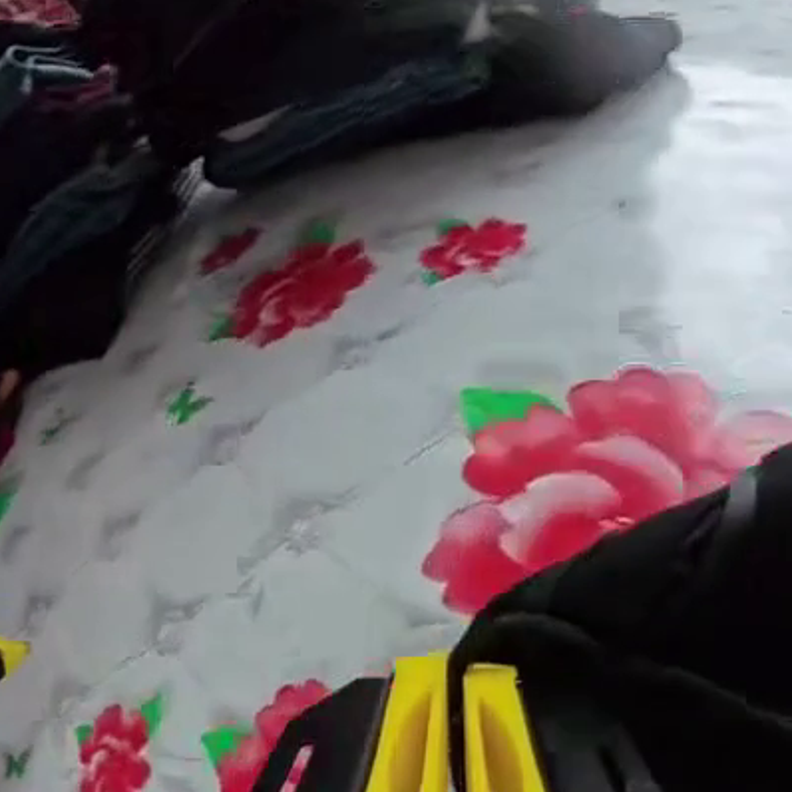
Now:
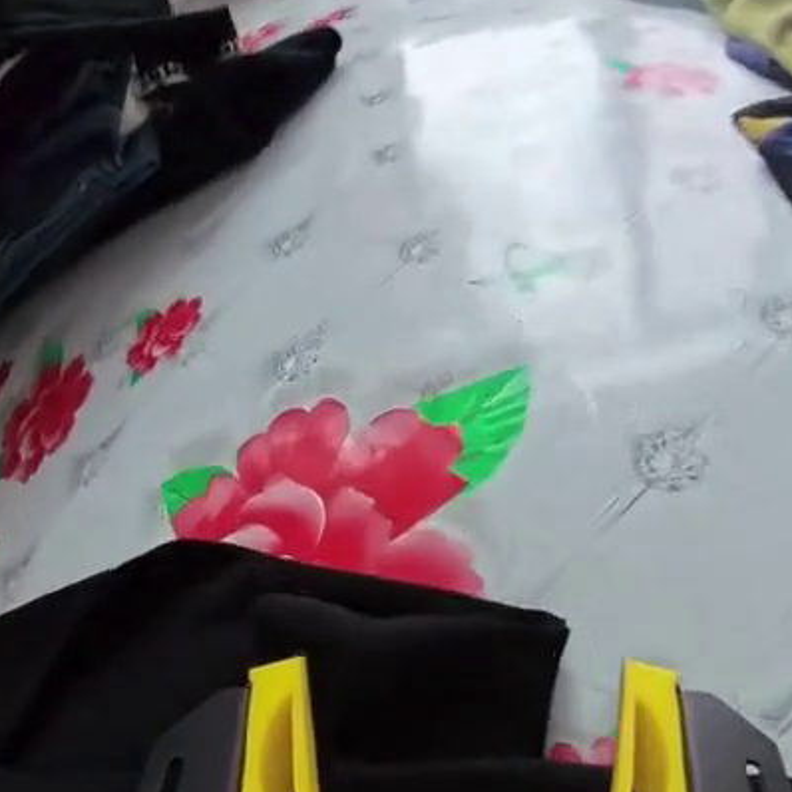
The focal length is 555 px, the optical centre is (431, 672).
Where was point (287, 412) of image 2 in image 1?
[638, 369]
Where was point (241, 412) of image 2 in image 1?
[568, 350]
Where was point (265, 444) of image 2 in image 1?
[608, 392]
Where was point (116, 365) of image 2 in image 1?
[406, 261]
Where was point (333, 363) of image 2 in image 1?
[680, 338]
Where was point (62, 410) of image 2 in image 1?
[326, 289]
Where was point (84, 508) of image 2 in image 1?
[343, 390]
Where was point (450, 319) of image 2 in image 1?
out of view
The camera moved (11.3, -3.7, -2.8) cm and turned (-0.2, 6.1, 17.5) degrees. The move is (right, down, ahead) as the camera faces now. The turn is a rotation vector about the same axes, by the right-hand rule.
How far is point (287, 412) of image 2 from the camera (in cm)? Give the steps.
Match in image 1: (638, 369)
Lens distortion: too large to triangulate
Estimated depth ≈ 31.1 cm
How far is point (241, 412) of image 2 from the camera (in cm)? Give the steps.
Match in image 1: (568, 350)
Lens distortion: too large to triangulate
Estimated depth ≈ 32.5 cm
